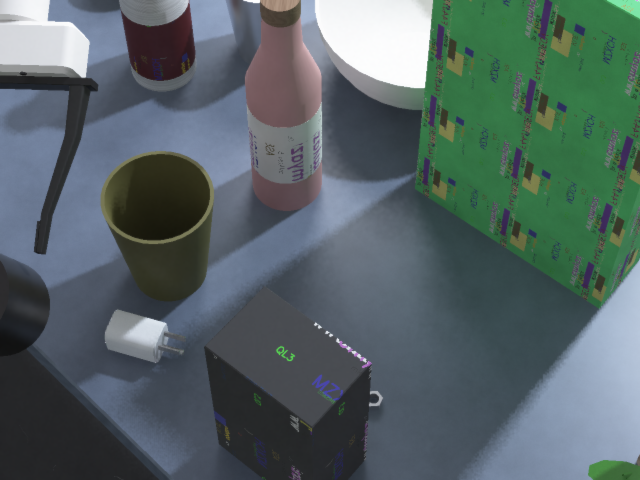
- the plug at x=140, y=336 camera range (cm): 106.2
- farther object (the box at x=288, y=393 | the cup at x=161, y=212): cup
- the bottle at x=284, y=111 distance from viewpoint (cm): 104.9
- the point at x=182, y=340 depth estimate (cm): 107.3
